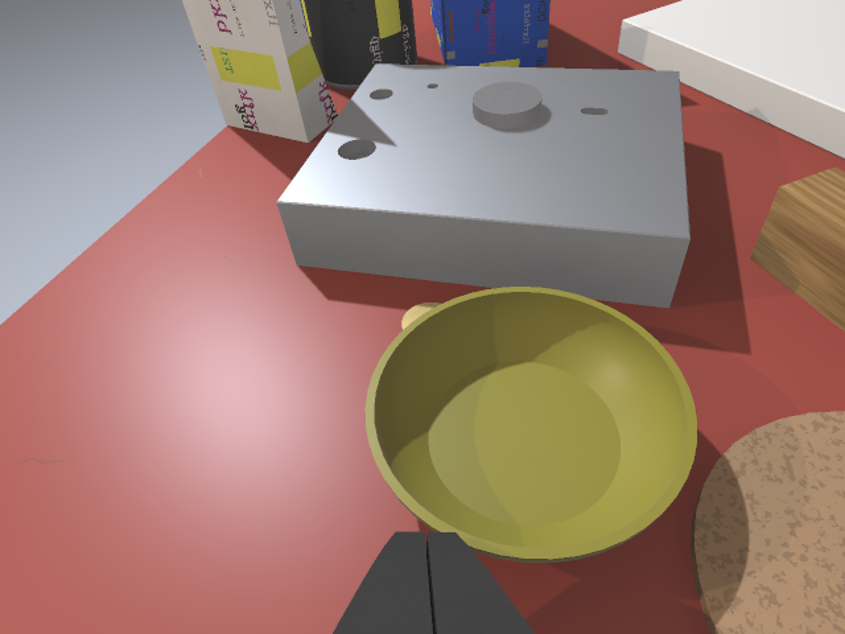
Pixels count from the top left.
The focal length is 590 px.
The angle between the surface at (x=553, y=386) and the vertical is 90 deg.
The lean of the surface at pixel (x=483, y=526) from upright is 49 deg.
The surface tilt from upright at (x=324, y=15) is 0 deg.
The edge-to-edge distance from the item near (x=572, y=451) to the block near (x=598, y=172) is 0.02 m.
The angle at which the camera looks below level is 46 deg.
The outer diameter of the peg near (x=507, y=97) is 0.03 m.
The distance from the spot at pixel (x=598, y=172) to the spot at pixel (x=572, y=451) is 0.11 m.
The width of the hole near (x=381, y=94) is 0.01 m.
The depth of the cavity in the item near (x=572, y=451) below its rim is 0.02 m.
